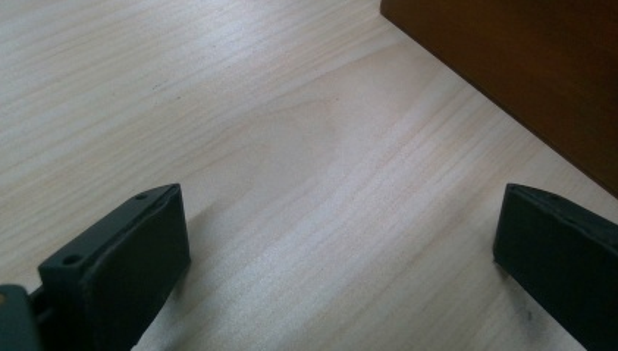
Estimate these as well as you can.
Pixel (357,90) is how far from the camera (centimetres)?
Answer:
13.2
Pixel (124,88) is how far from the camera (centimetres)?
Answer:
13.2
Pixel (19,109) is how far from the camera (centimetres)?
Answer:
12.8
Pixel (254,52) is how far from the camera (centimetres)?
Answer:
14.1
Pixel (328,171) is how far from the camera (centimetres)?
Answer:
11.6
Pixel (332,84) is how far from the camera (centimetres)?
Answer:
13.3
